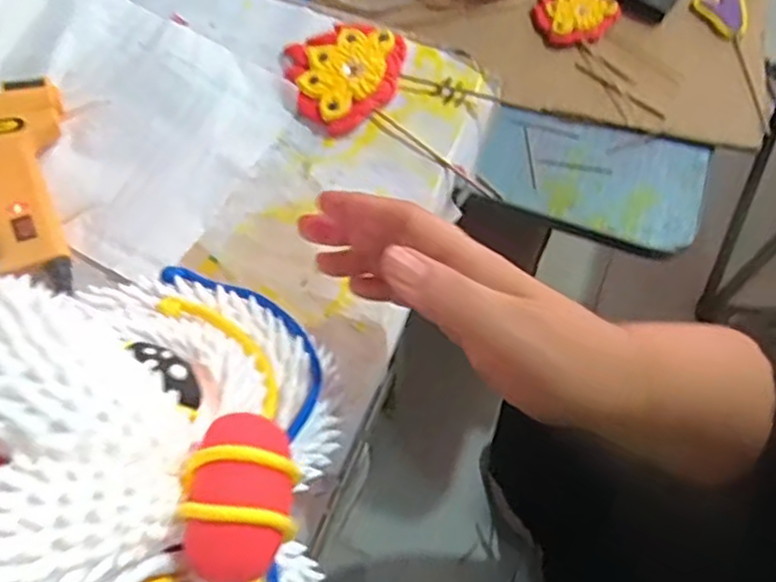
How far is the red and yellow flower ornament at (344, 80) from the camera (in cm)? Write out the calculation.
Endpoints: (282, 52), (407, 52)
True span: about 7.9 cm
Apparent span = 407 - 282 = 125 px
Focal length: about 730 px
Depth = focal length * true span / apparent span = 730 * 7.9 / 125 = 46.1 cm
